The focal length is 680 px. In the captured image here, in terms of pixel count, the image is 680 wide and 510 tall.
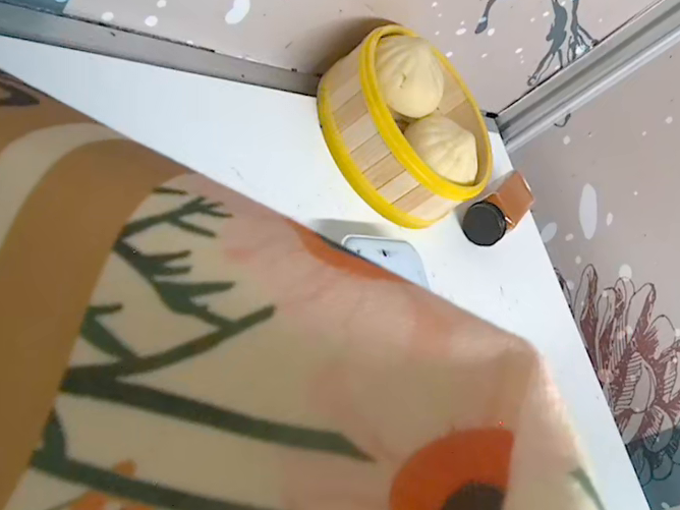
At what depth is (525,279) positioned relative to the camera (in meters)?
0.748

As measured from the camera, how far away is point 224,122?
53.7cm

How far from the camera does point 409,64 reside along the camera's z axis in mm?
608

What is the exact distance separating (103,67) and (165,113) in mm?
43

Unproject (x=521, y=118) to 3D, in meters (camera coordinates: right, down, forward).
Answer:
(0.248, -0.173, 0.897)

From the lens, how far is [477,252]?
699mm

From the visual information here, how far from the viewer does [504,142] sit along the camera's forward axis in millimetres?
923

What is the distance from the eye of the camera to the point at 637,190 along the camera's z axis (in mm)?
802

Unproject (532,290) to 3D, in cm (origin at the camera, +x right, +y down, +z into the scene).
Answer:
(21.9, 3.8, 74.5)

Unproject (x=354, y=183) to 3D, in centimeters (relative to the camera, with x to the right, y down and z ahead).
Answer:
(1.8, -5.7, 60.1)

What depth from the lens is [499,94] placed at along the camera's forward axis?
86.1 centimetres

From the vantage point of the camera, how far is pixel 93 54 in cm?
48.3

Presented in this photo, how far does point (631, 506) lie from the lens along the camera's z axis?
707 mm
